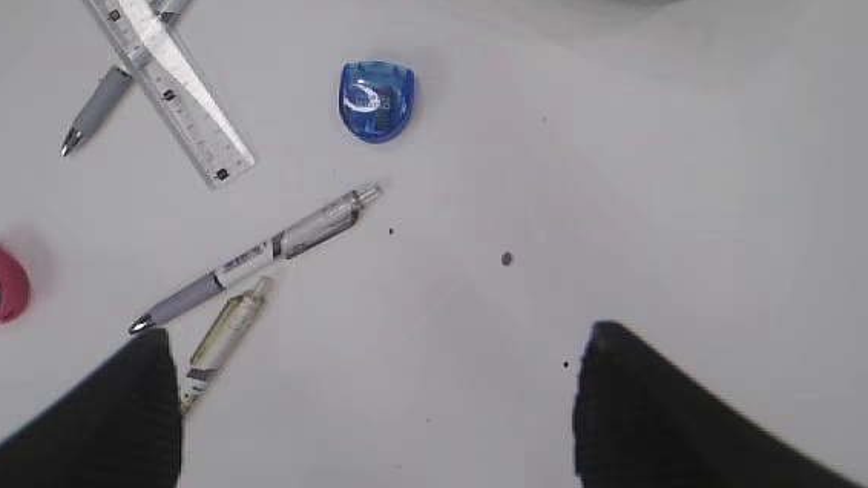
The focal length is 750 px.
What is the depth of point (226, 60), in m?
0.40
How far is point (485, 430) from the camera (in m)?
0.38
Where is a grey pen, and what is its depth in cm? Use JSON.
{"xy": [341, 214], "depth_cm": 38.1}
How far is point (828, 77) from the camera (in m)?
0.36
